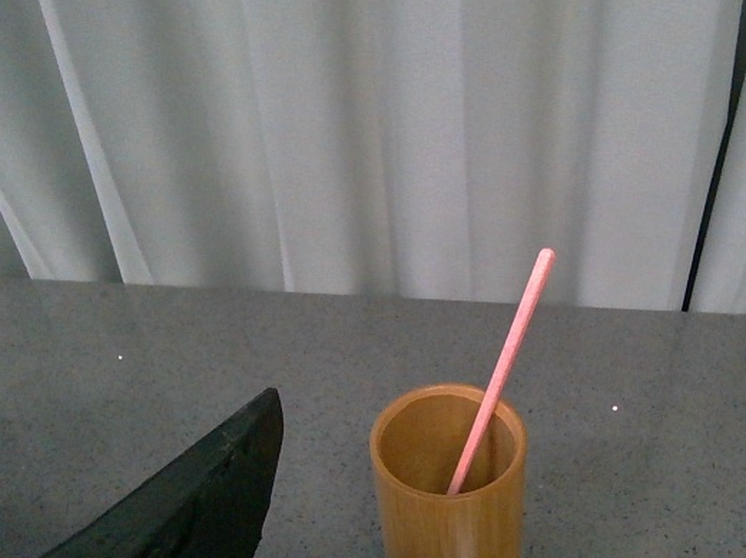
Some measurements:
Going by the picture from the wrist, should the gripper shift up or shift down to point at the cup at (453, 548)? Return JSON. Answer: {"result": "down"}
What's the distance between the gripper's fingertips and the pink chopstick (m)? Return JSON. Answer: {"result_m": 0.20}
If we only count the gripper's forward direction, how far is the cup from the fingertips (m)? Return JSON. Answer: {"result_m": 0.10}
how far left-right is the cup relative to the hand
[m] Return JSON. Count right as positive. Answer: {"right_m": -0.01}
